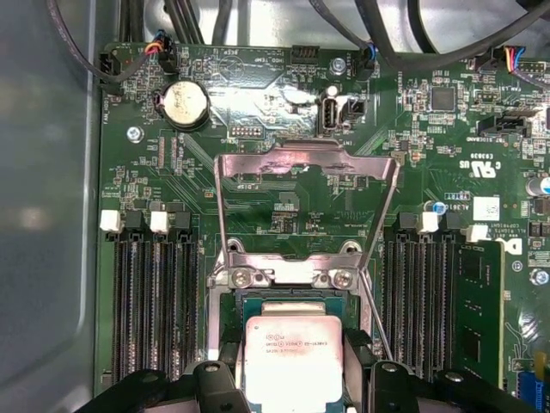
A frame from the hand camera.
Quick one: depth of point [448, 259]? Tell me briefly. -> Looks like 16.0 centimetres.
In terms of distance to the camera, which is greater: point [29, 100] or the socket seen at [267, 293]? Answer in a sentence. -> It would be the socket seen at [267, 293].
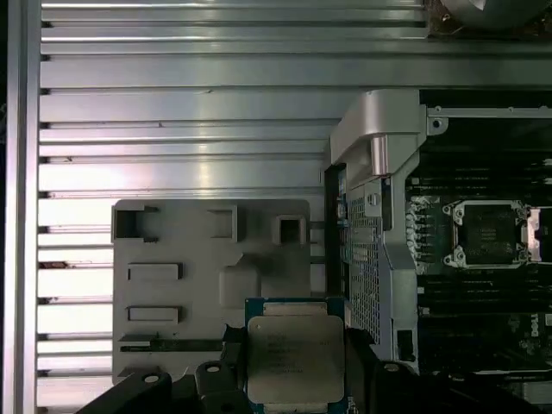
Quick one: depth of the cpu seen at [293, 359]? Tell me briefly. -> Looks like 15.1 centimetres.
In terms of distance to the camera, which is greater: point [400, 96] or point [31, 38]? Answer in a sentence. -> It would be point [31, 38].
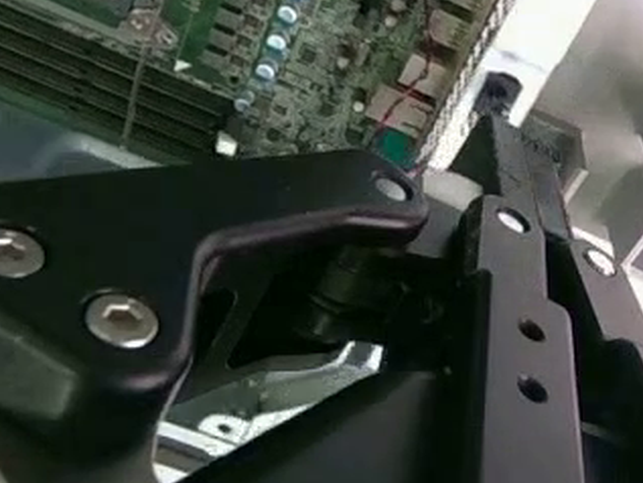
Quick one: depth of point [522, 437]? Tell me briefly. -> Looks like 7.5 centimetres.
In terms of distance to the camera, which is greater: point [392, 329] or point [426, 43]? Answer in a sentence. -> It would be point [426, 43].
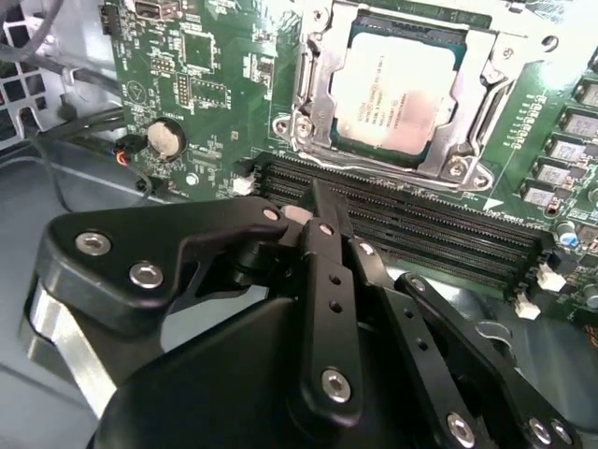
Quick one: depth of the motherboard socket seen at [479, 93]? Tell me briefly. -> Looks like 13.9 centimetres.
In terms of distance to the camera, which is greater: point [251, 256] or point [291, 169]? Answer in a sentence. -> It would be point [291, 169].
